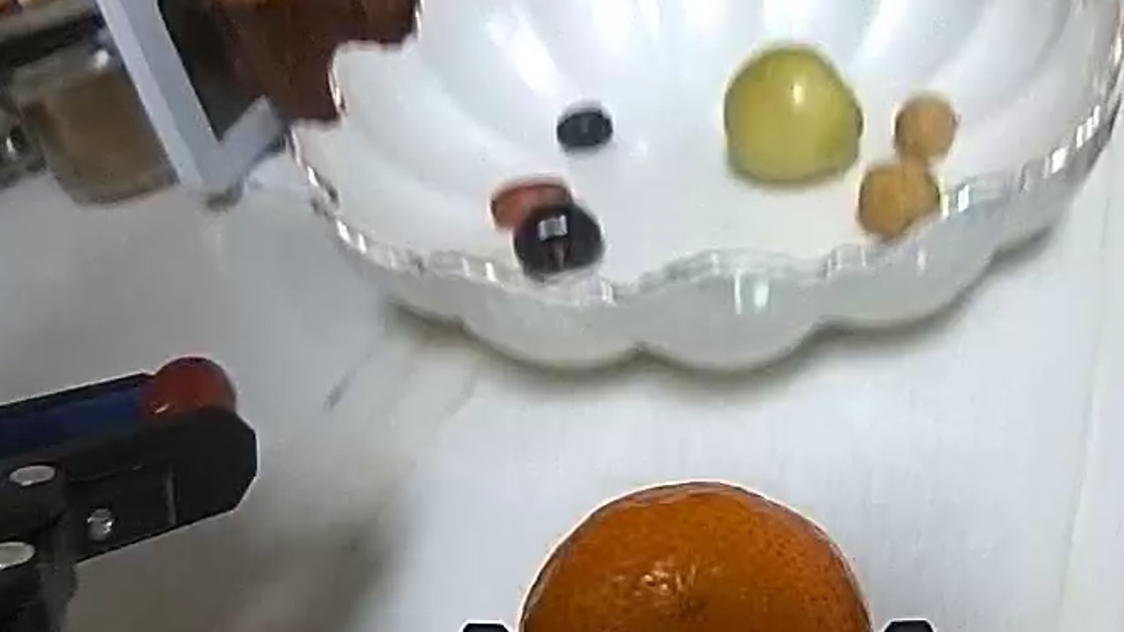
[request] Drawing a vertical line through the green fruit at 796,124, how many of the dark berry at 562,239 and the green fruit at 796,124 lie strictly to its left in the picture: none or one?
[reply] one
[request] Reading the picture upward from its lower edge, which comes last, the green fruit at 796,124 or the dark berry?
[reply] the green fruit
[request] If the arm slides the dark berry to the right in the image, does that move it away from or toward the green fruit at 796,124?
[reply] toward
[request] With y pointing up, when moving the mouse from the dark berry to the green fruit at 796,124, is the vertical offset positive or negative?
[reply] positive
